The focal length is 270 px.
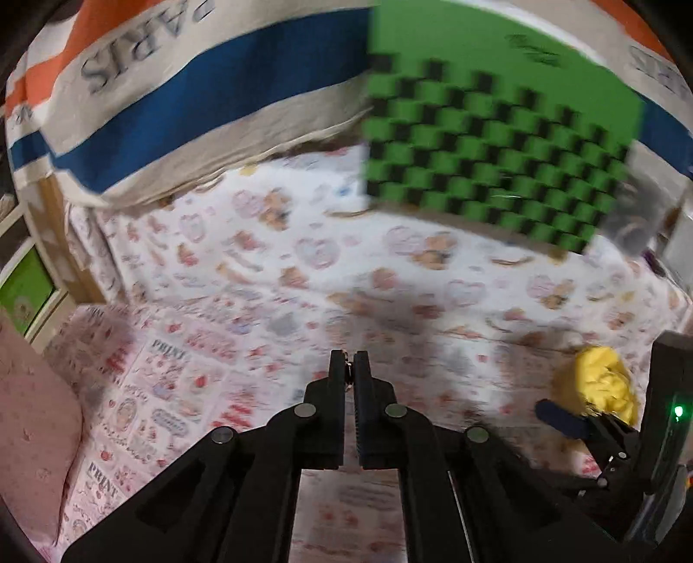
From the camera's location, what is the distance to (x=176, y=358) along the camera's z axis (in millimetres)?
222

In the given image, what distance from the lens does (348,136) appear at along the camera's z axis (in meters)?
0.221

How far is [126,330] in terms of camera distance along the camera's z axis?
0.790 ft

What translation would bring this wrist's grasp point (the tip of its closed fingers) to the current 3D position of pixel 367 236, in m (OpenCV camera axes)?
(0.018, -0.075, 0.071)

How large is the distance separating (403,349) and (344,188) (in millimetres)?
153

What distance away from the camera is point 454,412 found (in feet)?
0.645

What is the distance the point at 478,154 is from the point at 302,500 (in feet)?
0.808

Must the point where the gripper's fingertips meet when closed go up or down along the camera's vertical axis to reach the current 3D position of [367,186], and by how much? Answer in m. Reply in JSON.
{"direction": "up", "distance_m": 0.098}

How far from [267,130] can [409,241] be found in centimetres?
14.3

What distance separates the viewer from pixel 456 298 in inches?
8.71

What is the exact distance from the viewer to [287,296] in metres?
0.279

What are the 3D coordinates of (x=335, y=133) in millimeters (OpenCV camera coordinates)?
(-9, -135, 203)

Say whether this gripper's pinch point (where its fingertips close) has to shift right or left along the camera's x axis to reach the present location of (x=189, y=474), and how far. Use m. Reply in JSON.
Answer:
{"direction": "left", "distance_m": 0.041}

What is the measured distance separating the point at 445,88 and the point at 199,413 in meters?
0.284

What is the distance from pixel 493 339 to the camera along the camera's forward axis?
0.253 m

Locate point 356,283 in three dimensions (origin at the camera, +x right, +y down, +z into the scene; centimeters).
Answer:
(1.1, -0.5, 23.6)

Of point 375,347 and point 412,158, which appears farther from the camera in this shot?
point 375,347

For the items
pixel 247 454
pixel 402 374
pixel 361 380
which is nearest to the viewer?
pixel 247 454

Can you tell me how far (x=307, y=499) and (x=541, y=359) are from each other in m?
0.272

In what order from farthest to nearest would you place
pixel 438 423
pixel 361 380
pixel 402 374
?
pixel 402 374
pixel 438 423
pixel 361 380

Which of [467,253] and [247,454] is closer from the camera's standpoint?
[247,454]

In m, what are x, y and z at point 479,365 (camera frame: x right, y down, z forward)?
(0.133, 0.076, 0.231)

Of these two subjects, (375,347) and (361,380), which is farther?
(375,347)

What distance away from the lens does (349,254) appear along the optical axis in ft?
0.713

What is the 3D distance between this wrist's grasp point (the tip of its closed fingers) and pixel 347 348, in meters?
0.111

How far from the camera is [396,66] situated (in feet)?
0.324

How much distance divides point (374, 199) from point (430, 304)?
0.111m
